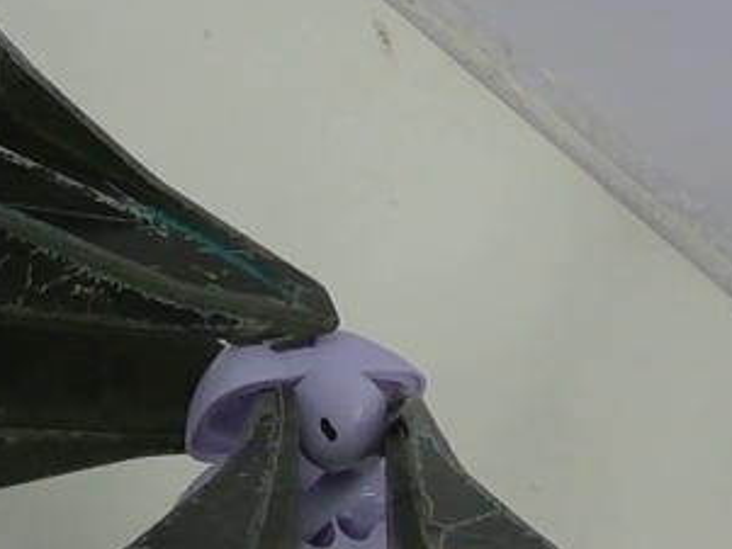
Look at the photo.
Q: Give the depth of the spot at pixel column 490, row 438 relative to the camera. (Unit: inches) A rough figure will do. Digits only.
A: 17
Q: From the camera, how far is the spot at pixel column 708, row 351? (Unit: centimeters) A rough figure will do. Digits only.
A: 55
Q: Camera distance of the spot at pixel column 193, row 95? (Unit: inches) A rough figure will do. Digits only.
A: 18
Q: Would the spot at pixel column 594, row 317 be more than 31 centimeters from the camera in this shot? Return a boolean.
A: true
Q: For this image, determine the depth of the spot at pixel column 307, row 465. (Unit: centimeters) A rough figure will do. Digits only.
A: 15
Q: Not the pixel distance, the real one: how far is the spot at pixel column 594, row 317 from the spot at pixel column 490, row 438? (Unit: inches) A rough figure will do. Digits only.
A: 5
